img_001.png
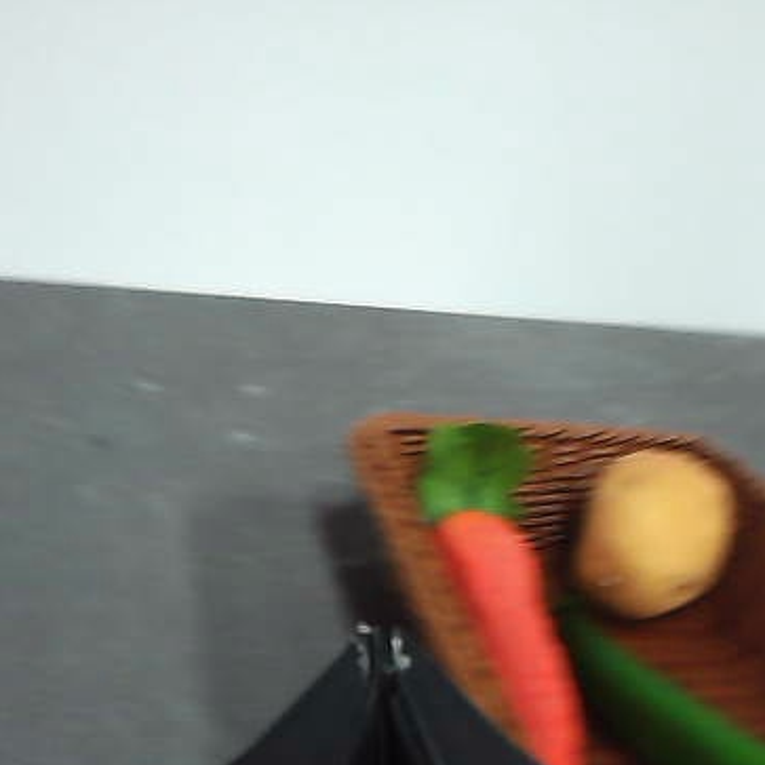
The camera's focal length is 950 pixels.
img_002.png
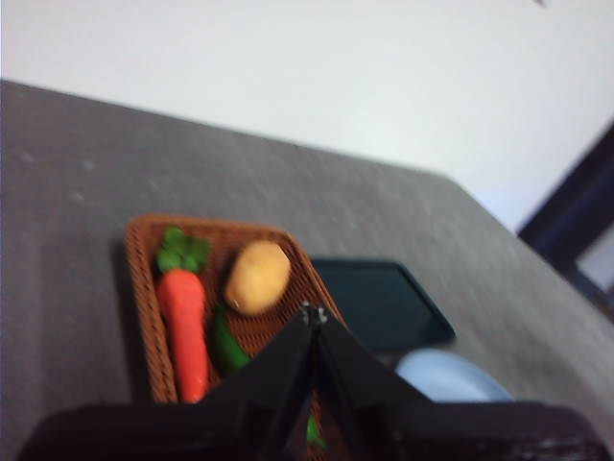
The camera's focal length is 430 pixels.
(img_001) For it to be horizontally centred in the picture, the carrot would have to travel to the left.
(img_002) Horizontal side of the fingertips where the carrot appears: left
